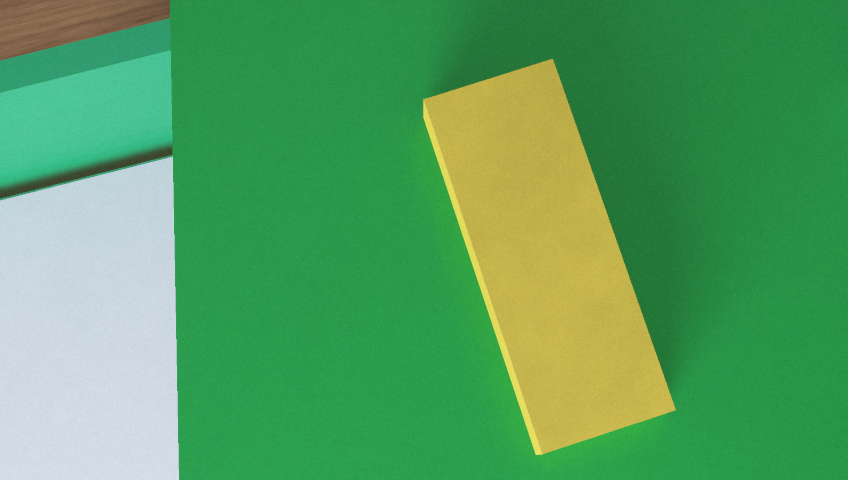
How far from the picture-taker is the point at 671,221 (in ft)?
1.91

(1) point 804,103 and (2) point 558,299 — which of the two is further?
(1) point 804,103

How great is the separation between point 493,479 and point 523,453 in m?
0.02

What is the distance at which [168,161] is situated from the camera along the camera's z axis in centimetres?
108.3

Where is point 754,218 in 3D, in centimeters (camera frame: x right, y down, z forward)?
(13.4, -0.9, 58.2)

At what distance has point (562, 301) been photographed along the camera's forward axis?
1.795 feet

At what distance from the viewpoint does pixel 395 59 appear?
592 mm

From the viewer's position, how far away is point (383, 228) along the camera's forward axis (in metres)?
0.58

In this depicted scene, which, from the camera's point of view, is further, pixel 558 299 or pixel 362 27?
pixel 362 27

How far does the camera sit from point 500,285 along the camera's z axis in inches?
21.58

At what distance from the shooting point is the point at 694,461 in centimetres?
56.7

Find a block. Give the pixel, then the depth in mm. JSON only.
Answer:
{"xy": [546, 257], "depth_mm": 550}

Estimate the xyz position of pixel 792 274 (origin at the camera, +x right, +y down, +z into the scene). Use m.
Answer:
(0.149, 0.014, 0.579)

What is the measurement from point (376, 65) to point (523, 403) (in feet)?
0.50

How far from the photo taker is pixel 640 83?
59.1 centimetres

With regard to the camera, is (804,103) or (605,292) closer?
(605,292)

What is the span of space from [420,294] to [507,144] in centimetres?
7.1

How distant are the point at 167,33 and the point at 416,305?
37.7 cm
